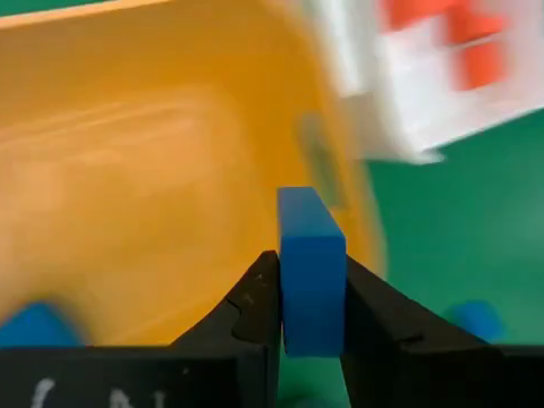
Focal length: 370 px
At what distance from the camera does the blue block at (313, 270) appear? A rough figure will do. From the lens, the blue block at (313, 270) is about 8 cm away.
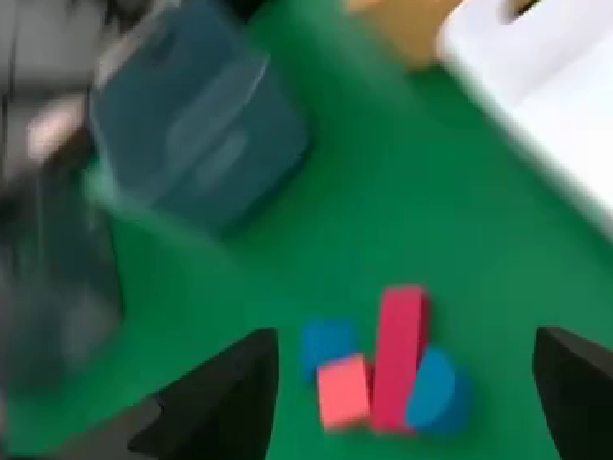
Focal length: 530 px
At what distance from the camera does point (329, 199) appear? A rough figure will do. From the lens, point (329, 199) is about 37 cm away.
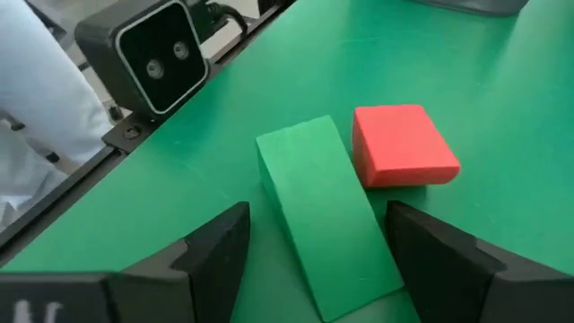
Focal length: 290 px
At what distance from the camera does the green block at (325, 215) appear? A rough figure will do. From the lens, the green block at (325, 215) is about 10 cm away.
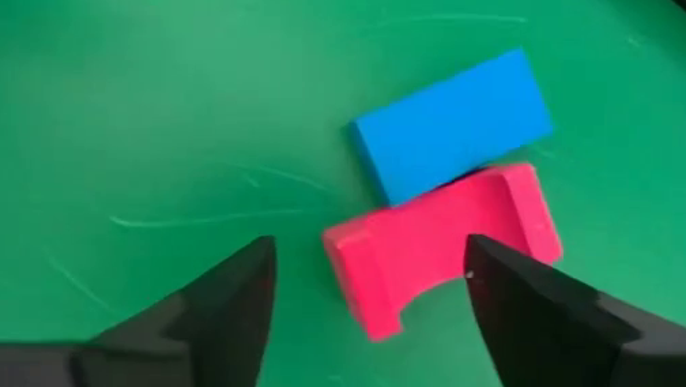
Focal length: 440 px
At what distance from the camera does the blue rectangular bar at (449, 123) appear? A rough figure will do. From the lens, the blue rectangular bar at (449, 123) is about 13 cm away.
